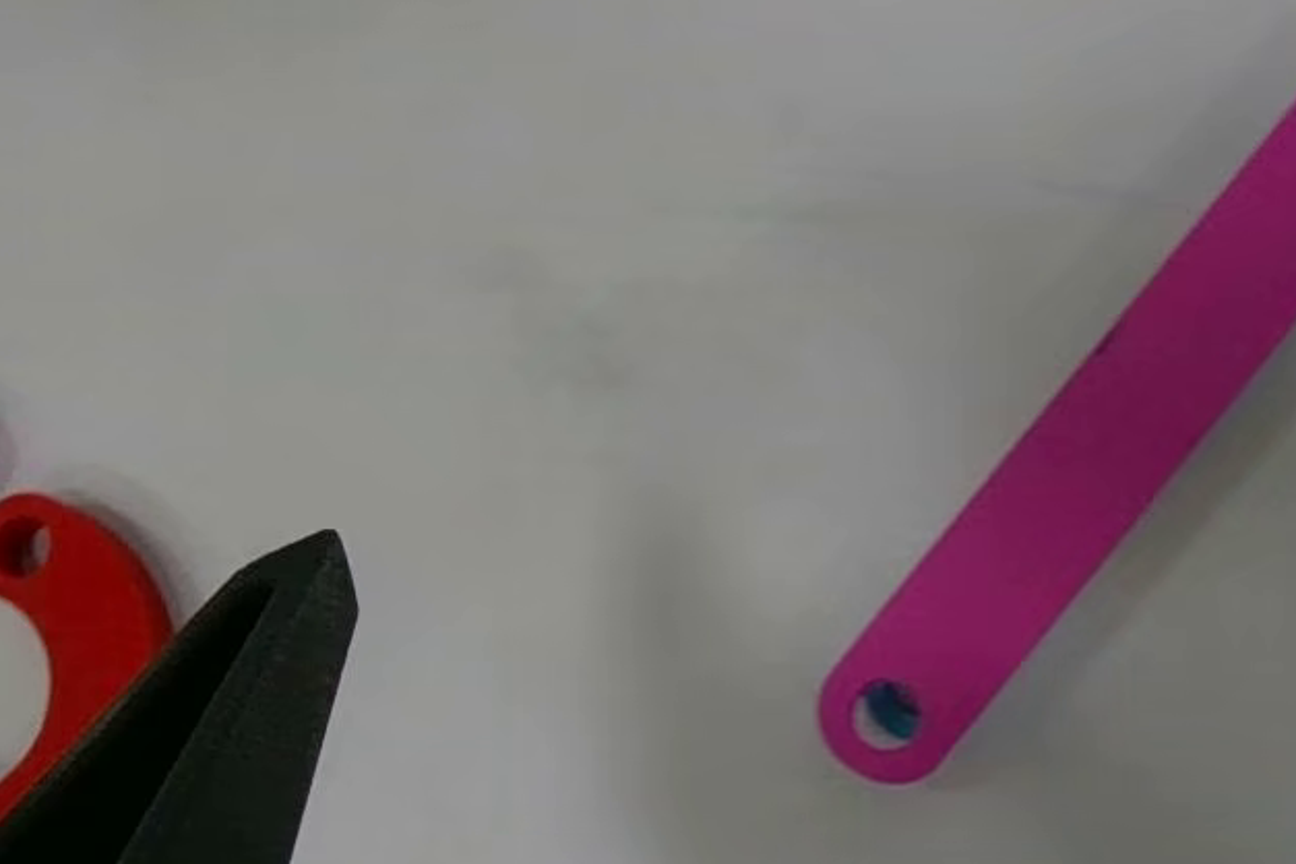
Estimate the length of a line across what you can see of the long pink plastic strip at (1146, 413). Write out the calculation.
Real size ≈ 1.9 cm
Edges: (1083, 362), (1191, 449)
Size in pixels = √((1191 − 1083)² + (449 − 362)²) = 139 px
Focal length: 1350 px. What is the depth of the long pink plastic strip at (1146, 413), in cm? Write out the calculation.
Depth = focal length × real size ÷ size in pixels = 1350 × 1.9 ÷ 139 = 18.5 cm
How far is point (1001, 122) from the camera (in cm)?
21.4
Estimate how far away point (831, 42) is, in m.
0.220
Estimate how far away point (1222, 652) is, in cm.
19.4
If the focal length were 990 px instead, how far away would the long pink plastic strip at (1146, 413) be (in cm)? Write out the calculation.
Depth = focal length × real size ÷ size in pixels = 990 × 1.9 ÷ 139 = 13.5 cm
